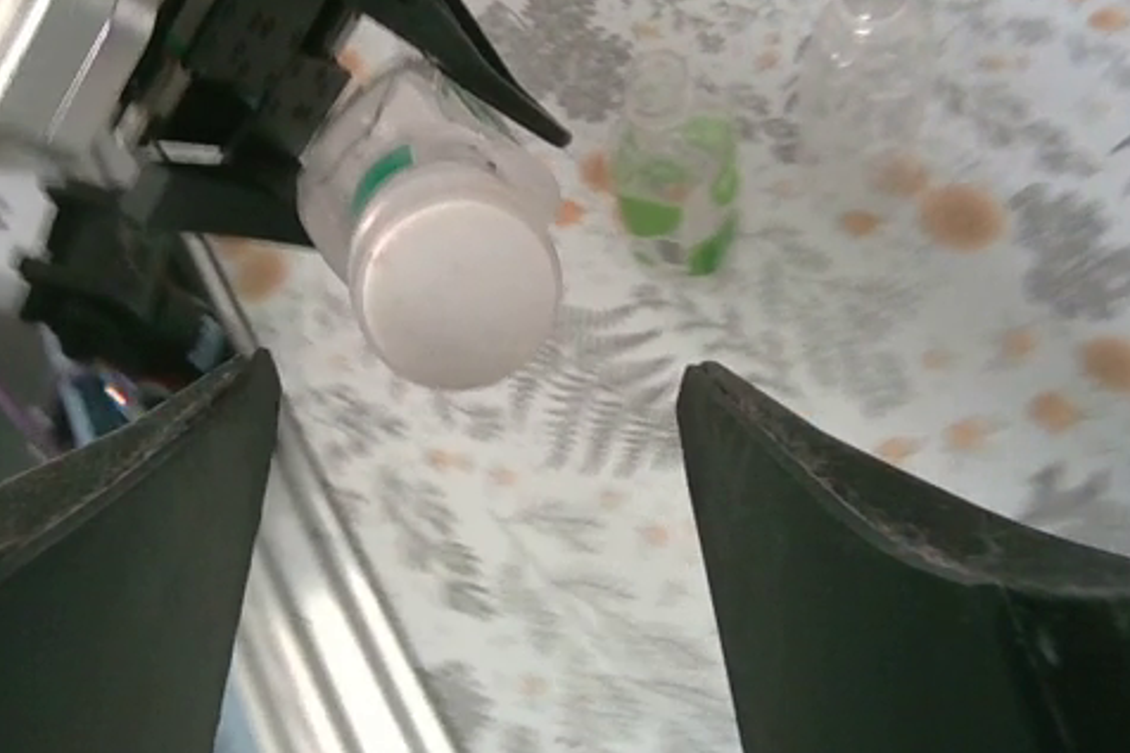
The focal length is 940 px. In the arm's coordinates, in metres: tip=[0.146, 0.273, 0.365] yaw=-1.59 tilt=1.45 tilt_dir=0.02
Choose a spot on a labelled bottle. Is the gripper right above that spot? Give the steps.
Labelled bottle: pixel (872, 51)
Going straight down, the gripper lands at: (704, 690)
Error right in the image ≈ 0.120 m
Error up in the image ≈ 0.254 m
Image right, in the arm's axes = (cos(yaw), sin(yaw)) = (cos(-1.59), sin(-1.59)) = (-0.019, -1.000)
Image up, in the arm's axes = (-sin(yaw), cos(yaw)) = (1.000, -0.019)
Move = error right · image right + error up · image up = 0.120 · (-0.019, -1.000) + 0.254 · (1.000, -0.019) = (0.252, -0.125) m
New position = tip + move = (0.146, 0.273) + (0.252, -0.125) = (0.398, 0.148) m
Distance to move = √(0.252² + (-0.125)²) = 0.281 m
Lined up (within 0.02 m)? 0.281 ≥ 0.02, so no
